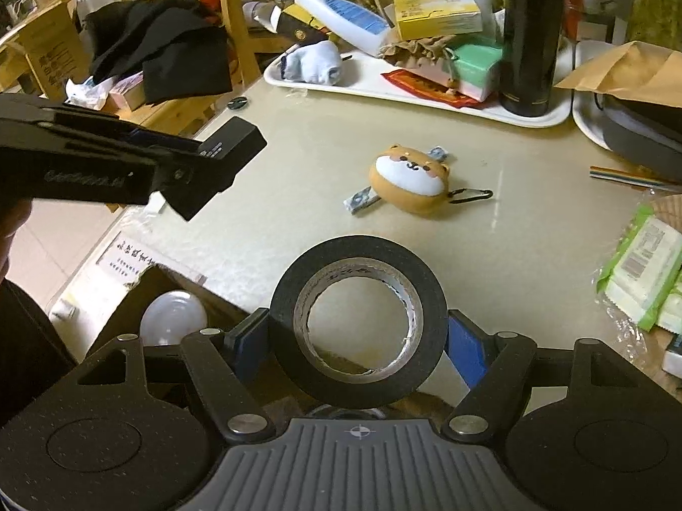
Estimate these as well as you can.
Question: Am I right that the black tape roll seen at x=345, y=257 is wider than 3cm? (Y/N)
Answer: Y

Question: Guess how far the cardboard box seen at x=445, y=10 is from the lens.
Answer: Roughly 37.4cm from the viewpoint.

